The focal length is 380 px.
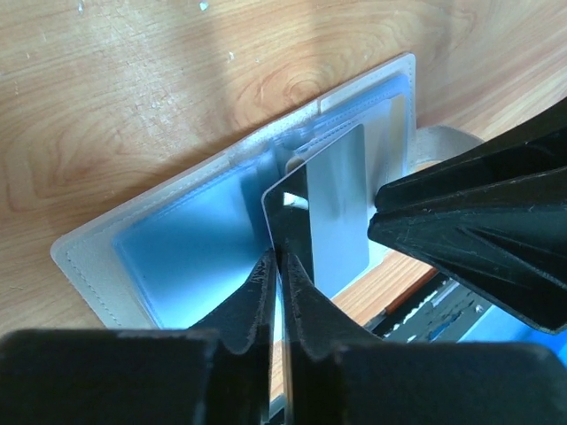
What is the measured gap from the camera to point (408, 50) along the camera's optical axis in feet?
0.552

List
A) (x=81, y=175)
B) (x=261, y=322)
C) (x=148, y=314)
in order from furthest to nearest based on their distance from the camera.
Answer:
(x=148, y=314) > (x=81, y=175) > (x=261, y=322)

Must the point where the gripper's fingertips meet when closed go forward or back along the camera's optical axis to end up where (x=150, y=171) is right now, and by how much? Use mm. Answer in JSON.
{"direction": "back", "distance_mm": 32}

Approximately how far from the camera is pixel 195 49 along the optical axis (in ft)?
0.363

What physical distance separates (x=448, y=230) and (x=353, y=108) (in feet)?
0.198

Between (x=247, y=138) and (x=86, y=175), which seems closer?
(x=86, y=175)

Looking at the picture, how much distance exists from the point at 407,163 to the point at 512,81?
11.1 centimetres

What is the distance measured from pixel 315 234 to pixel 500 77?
162mm

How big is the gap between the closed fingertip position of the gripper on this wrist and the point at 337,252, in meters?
0.041

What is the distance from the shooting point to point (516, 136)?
14.5 cm

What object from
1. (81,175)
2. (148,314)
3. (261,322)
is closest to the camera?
(261,322)

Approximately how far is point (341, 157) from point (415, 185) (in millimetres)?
35

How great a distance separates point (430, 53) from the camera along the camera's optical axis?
17.8 cm

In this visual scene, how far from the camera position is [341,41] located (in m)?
0.143

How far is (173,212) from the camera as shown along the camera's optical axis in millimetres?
124

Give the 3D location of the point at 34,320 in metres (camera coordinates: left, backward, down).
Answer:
(0.075, -0.114, 0.033)

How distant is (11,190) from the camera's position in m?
0.096

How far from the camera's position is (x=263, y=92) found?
0.131 meters

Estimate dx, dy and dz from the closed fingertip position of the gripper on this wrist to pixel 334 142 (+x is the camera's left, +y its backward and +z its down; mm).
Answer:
(-22, -2, -47)

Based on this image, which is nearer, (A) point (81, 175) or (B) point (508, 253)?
(A) point (81, 175)

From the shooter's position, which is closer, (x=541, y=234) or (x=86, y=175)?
(x=86, y=175)

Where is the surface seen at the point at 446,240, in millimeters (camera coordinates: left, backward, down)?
(-64, -149, 11)

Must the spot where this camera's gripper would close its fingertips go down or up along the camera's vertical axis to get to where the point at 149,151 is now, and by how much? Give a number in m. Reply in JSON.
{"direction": "up", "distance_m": 0.037}

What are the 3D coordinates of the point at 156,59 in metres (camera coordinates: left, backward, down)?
(0.035, -0.105, -0.042)

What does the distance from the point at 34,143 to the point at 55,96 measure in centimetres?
1.3

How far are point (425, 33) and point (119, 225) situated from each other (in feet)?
0.497

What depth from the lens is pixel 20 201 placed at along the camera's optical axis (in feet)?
0.324
